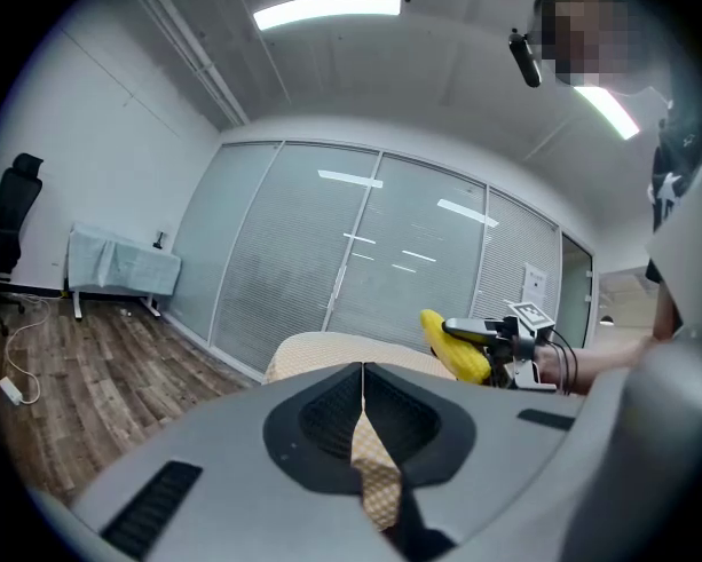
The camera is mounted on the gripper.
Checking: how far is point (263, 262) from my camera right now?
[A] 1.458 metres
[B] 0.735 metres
A
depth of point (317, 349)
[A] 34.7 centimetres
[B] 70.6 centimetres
B
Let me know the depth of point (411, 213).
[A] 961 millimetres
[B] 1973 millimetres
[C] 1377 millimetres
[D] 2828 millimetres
C
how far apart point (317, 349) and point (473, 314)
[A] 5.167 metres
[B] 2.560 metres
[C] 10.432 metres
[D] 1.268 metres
D
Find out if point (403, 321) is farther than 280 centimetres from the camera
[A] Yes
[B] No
B
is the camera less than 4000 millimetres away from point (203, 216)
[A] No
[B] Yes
B
